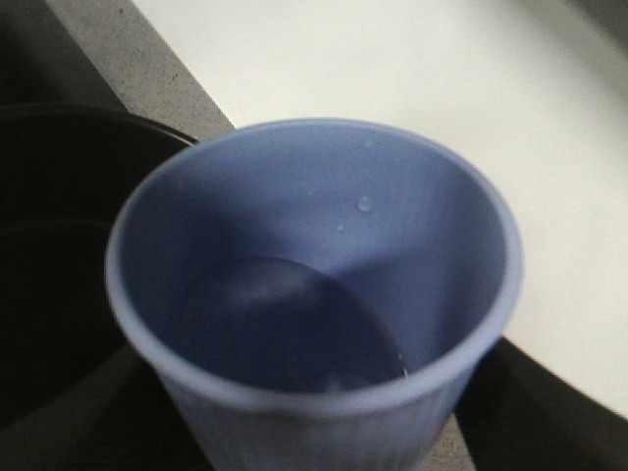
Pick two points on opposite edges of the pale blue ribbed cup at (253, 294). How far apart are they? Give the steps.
Physical size ≈ 6.7 cm
Edge pixels: (109, 294), (517, 294)
Size in the image = 517 − 109 = 408 px
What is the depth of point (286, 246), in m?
0.140
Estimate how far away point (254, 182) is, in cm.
12.2
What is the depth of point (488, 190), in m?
0.097
